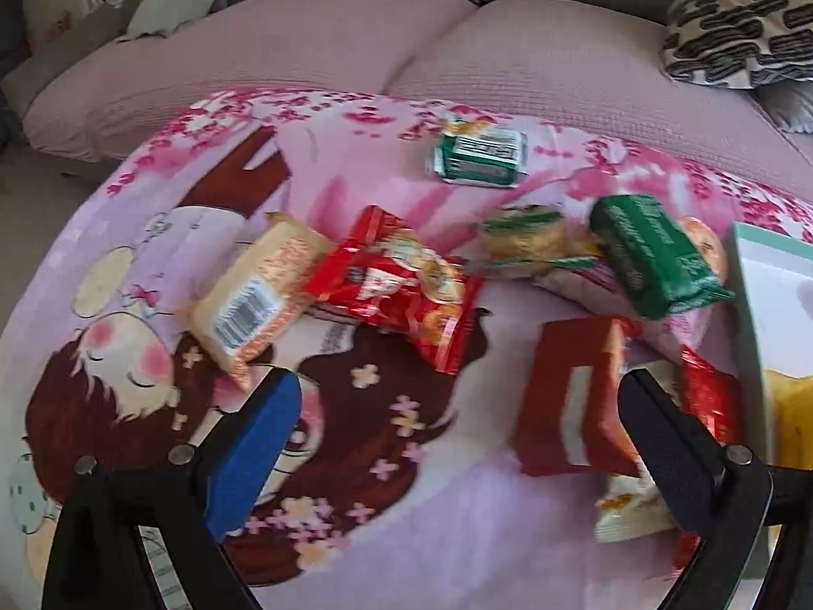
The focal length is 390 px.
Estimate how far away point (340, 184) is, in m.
0.27
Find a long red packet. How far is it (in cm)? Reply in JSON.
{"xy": [709, 398], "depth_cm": 15.5}
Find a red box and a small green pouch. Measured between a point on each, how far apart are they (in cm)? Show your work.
Red box: pixel (576, 398), depth ≈ 14.8 cm
Small green pouch: pixel (481, 157), depth ≈ 25.9 cm
Gap in the image plane ≈ 13.2 cm
Depth gap = 25.9 - 14.8 = 11.1 cm
Straight-line distance = sqrt(gap in the image plane^2 + depth gap^2) = sqrt(13.2^2 + 11.1^2) = 17.2 cm
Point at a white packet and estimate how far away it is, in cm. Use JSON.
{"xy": [630, 505], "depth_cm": 13.7}
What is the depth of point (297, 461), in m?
0.16
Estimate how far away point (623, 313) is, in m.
0.19
